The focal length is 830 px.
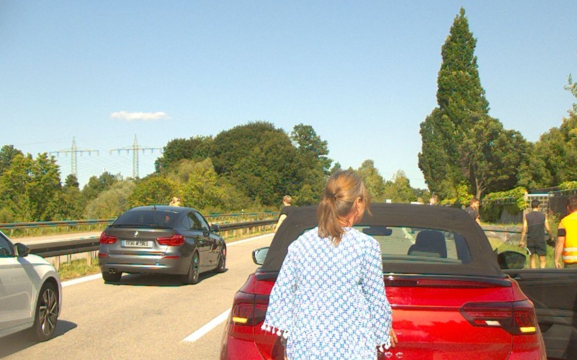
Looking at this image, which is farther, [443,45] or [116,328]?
[443,45]

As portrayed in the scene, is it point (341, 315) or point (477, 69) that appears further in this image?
point (477, 69)

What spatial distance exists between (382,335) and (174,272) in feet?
39.7

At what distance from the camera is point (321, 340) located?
352cm

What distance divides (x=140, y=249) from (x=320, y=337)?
12174mm

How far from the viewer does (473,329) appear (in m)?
4.05

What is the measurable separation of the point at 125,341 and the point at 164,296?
14.6 feet

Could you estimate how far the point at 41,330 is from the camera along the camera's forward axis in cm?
900

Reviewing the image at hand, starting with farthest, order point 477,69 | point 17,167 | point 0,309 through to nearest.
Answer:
point 17,167, point 477,69, point 0,309

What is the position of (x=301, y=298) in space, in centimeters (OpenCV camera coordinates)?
(6, 51, 372)

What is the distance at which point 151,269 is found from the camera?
15.3 meters

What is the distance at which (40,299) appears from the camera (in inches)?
349

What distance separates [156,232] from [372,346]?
12145 millimetres

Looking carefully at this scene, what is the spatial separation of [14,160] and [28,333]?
64.7m

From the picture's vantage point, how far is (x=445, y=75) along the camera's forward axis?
6109 cm

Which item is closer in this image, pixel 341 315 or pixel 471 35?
pixel 341 315

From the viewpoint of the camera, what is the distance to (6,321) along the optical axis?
811 centimetres

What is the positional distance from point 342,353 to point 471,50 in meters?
60.7

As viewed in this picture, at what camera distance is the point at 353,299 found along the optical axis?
3.58 m

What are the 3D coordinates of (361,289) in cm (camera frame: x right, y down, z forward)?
(32, 46, 364)

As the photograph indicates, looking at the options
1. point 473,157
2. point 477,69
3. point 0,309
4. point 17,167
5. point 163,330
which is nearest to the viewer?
point 0,309

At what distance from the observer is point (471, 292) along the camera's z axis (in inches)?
161

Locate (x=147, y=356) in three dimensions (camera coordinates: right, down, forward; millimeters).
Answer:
(-1420, 1700, 8319)
